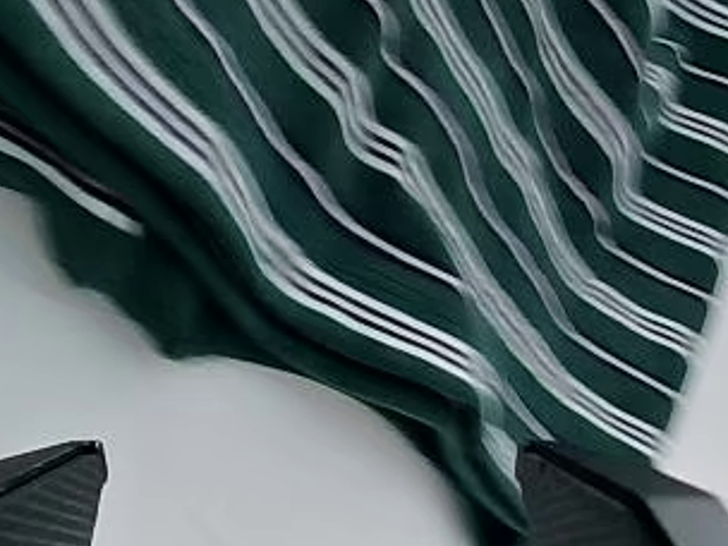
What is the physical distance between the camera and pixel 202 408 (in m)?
0.14

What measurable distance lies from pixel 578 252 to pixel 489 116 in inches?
2.48

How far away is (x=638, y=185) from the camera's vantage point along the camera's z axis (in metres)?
0.27

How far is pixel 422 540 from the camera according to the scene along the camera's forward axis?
191mm

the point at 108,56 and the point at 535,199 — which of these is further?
the point at 535,199

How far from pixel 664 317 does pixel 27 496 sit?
0.25 metres

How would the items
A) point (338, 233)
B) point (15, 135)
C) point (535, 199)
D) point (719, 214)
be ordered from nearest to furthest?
point (15, 135), point (338, 233), point (535, 199), point (719, 214)

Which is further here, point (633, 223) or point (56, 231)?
point (633, 223)

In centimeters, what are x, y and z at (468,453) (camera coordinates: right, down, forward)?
(2.8, 4.9, 19.3)

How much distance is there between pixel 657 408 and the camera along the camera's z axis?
0.882 feet

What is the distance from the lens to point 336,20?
15.9 cm

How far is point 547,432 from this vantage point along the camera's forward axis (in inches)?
8.87

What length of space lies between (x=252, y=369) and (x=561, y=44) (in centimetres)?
14.2

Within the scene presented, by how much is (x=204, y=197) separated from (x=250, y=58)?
30 mm

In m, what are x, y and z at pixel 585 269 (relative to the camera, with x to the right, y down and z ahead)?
(0.072, 0.000, 0.246)

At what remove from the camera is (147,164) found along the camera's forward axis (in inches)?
4.77

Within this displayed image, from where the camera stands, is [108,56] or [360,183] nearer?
[108,56]

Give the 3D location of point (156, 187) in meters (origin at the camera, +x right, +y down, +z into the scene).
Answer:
(-0.034, -0.014, 0.123)

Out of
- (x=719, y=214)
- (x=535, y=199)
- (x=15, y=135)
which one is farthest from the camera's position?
(x=719, y=214)

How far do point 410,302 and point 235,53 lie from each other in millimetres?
62

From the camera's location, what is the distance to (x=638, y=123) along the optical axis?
264mm

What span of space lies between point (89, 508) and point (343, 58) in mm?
105

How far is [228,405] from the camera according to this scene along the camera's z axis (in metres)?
0.15
